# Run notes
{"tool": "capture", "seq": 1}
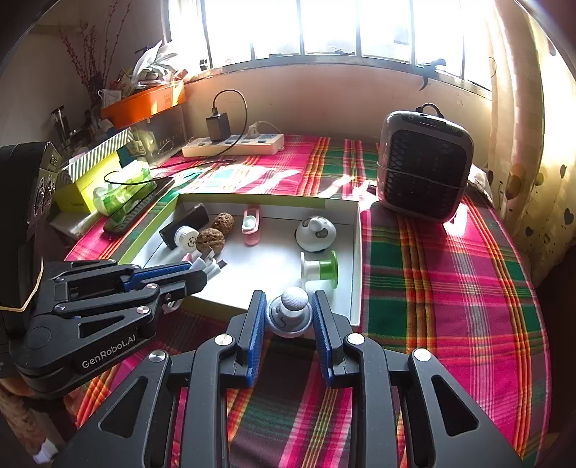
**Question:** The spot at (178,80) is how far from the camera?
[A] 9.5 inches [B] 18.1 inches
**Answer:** [B] 18.1 inches

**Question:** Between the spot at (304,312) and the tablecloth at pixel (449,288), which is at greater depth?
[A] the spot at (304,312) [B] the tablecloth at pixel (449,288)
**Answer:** [B] the tablecloth at pixel (449,288)

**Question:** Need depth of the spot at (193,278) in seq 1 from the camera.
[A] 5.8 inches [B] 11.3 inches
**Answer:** [A] 5.8 inches

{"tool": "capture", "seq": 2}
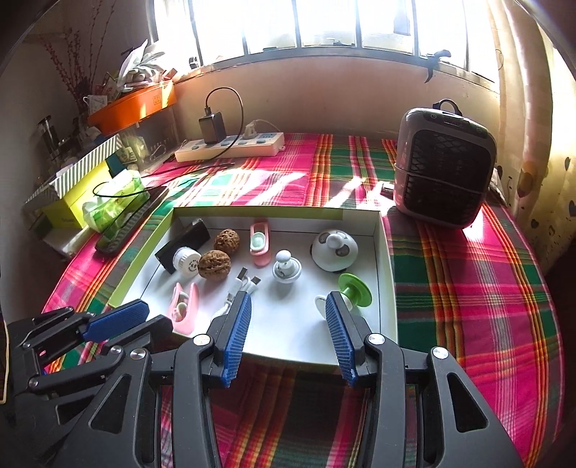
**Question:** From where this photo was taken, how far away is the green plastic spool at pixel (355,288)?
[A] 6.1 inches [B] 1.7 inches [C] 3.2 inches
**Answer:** [A] 6.1 inches

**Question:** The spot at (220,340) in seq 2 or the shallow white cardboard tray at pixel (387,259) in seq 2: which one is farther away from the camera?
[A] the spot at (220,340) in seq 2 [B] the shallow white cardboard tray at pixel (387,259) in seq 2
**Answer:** [B] the shallow white cardboard tray at pixel (387,259) in seq 2

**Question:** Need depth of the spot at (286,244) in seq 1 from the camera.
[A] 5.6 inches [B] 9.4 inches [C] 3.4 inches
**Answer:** [B] 9.4 inches

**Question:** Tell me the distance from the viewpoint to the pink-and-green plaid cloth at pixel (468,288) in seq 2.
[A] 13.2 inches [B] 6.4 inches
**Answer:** [B] 6.4 inches

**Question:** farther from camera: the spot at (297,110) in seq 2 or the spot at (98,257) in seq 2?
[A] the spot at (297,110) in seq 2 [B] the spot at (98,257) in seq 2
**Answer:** [A] the spot at (297,110) in seq 2

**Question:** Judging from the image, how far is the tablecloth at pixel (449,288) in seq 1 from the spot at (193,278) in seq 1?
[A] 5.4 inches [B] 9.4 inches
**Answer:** [B] 9.4 inches

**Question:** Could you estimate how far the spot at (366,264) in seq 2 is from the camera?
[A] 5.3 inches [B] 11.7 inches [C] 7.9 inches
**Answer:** [C] 7.9 inches

